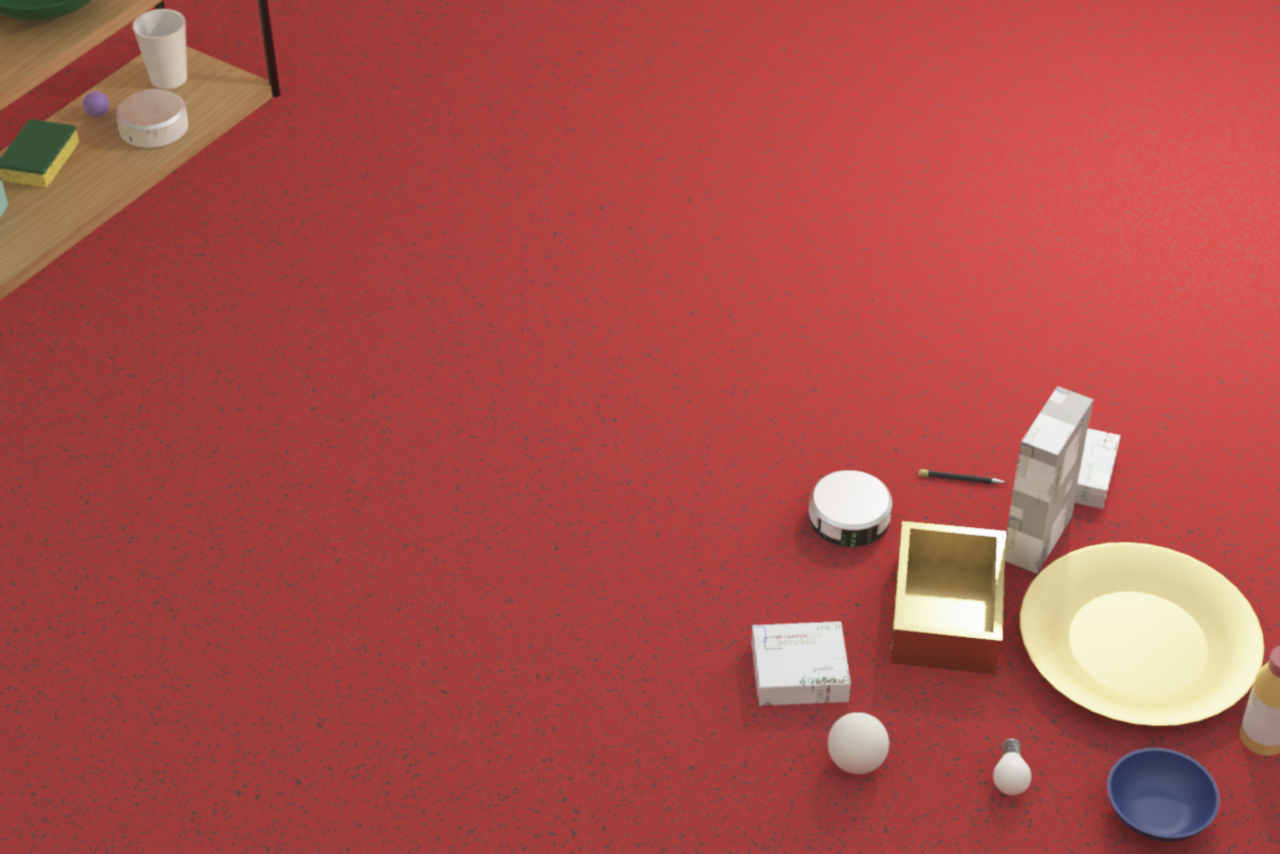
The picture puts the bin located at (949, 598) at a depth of 2.27 m.
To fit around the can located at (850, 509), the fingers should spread 0.08 m.
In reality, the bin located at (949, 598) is 0.10 m wide.
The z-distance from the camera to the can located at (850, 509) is 2.32 m.
